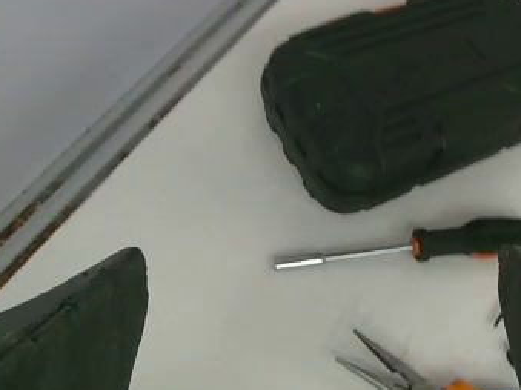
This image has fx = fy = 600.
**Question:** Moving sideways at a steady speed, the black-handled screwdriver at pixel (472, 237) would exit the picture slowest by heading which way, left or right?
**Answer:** Left

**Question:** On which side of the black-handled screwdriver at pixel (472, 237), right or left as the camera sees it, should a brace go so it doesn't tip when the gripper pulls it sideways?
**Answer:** Left

